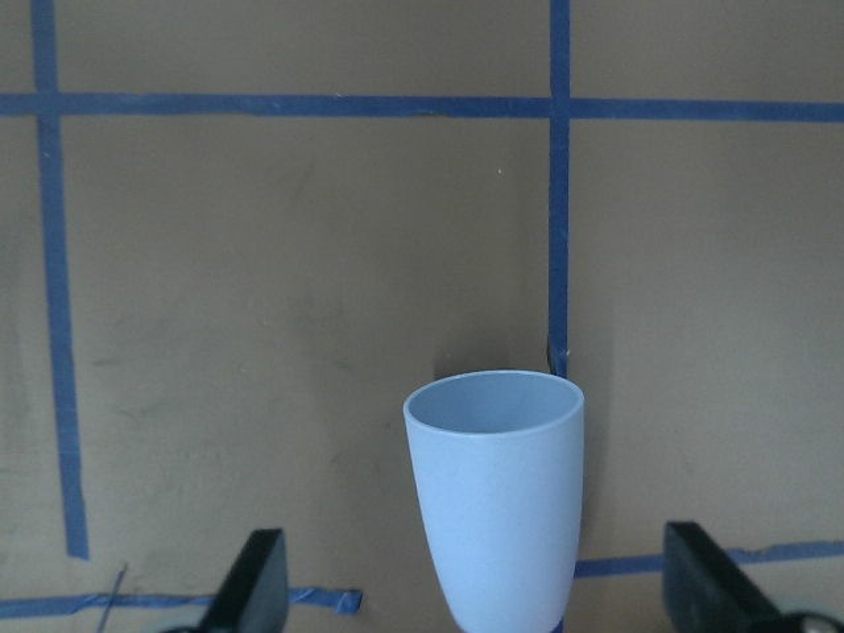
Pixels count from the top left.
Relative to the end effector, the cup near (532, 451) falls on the right.
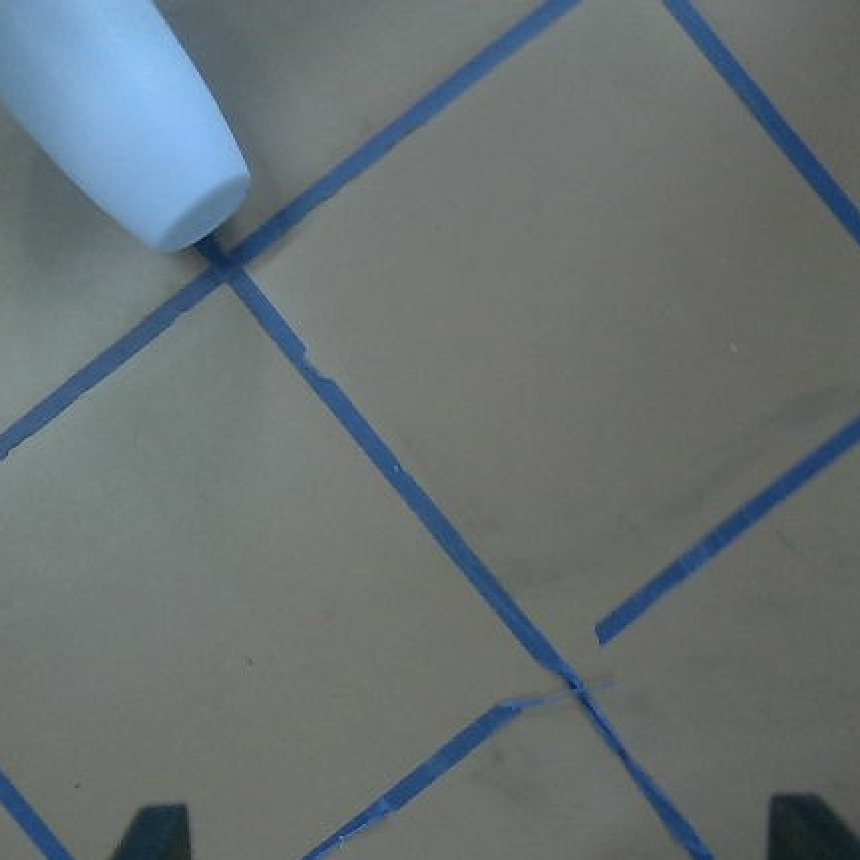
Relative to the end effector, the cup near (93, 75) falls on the left.
